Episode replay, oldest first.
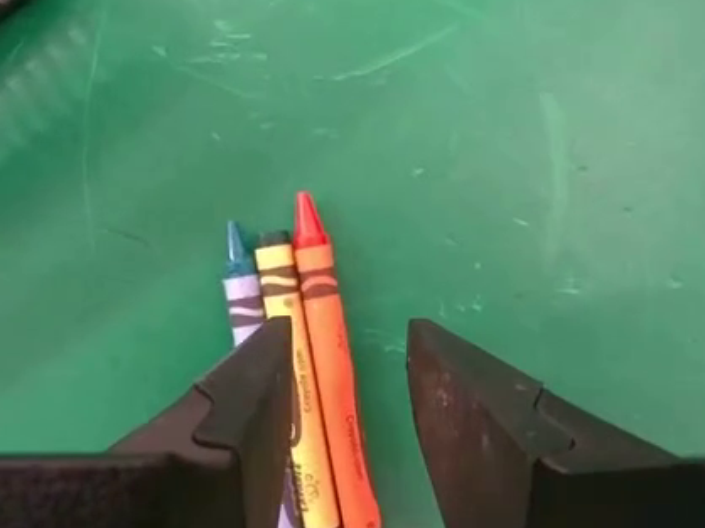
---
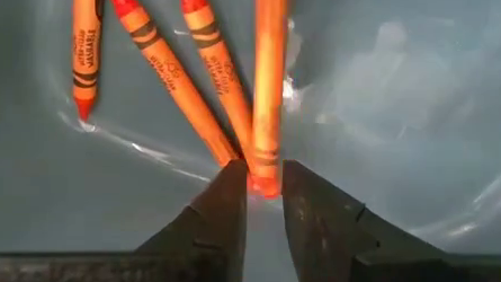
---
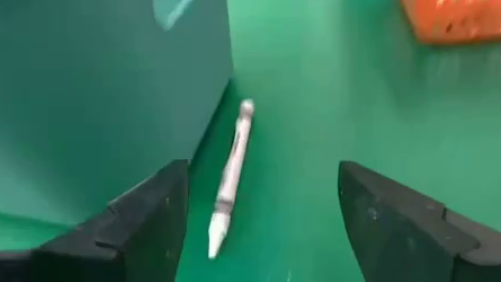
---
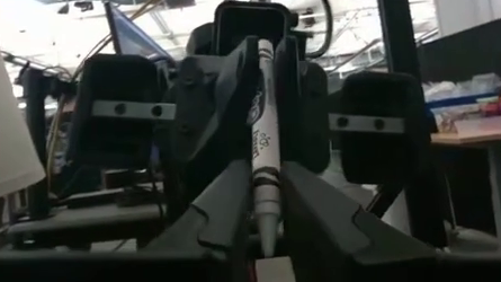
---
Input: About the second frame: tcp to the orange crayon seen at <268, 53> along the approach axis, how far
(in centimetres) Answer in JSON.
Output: {"answer_cm": 0.6}
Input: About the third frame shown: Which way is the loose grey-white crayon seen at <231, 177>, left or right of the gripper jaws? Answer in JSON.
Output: {"answer": "left"}
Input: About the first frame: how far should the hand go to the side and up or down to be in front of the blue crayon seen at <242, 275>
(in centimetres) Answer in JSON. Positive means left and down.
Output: {"left_cm": 2.4, "down_cm": -0.6}
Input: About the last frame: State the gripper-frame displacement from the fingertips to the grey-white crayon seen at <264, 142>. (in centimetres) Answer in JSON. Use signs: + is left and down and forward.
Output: {"left_cm": 0.0, "down_cm": -0.8, "forward_cm": 0.7}
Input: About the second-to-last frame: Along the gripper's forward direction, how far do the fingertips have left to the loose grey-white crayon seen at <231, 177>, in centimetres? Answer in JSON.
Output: {"answer_cm": 6.0}
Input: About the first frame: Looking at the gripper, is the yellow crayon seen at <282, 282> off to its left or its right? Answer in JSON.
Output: {"answer": "left"}
